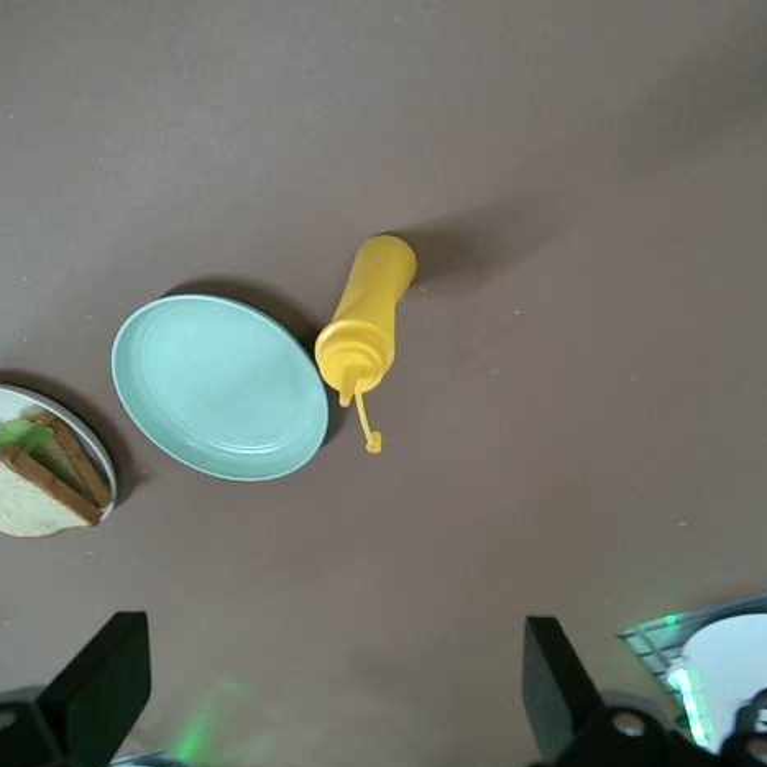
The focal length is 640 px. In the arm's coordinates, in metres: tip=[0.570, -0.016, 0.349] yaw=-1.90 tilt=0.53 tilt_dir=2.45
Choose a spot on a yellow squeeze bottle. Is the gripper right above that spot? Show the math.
Yellow squeeze bottle: pixel (357, 344)
Where the gripper would land: (461, 202)
Gap right in the image ≈ -0.044 m
Gap up in the image ≈ -0.035 m
Image right, in the arm's axes = (cos(yaw), sin(yaw)) = (cos(-1.90), sin(-1.90)) = (-0.323, -0.946)
Image up, in the arm's axes = (-sin(yaw), cos(yaw)) = (0.946, -0.323)
Move = gap right × image right + gap up × image up = -0.044 × (-0.323, -0.946) + (-0.035) × (0.946, -0.323) = (-0.019, 0.053) m
New position = tip + move = (0.570, -0.016) + (-0.019, 0.053) = (0.551, 0.037) m
Distance to move = √((-0.019)² + 0.053²) = 0.056 m
Lined up (within 0.02 m)? 0.056 ≥ 0.02, so no
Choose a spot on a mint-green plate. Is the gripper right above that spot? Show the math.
Mint-green plate: pixel (214, 381)
Where the gripper would land: (461, 202)
Gap right in the image ≈ -0.215 m
Gap up in the image ≈ -0.175 m
Image right, in the arm's axes = (cos(yaw), sin(yaw)) = (cos(-1.90), sin(-1.90)) = (-0.323, -0.946)
Image up, in the arm's axes = (-sin(yaw), cos(yaw)) = (0.946, -0.323)
Move = gap right × image right + gap up × image up = -0.215 × (-0.323, -0.946) + (-0.175) × (0.946, -0.323) = (-0.096, 0.260) m
New position = tip + move = (0.570, -0.016) + (-0.096, 0.260) = (0.474, 0.244) m
Distance to move = √((-0.096)² + 0.260²) = 0.277 m
Lined up (within 0.02 m)? 0.277 ≥ 0.02, so no
